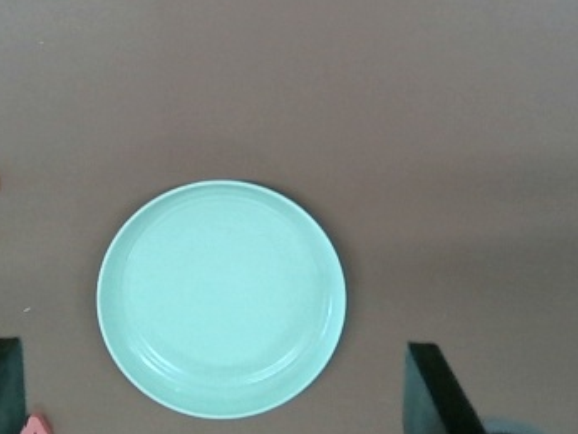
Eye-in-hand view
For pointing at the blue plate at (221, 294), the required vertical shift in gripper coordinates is down.
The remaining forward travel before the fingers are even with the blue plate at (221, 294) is 35.6 centimetres.
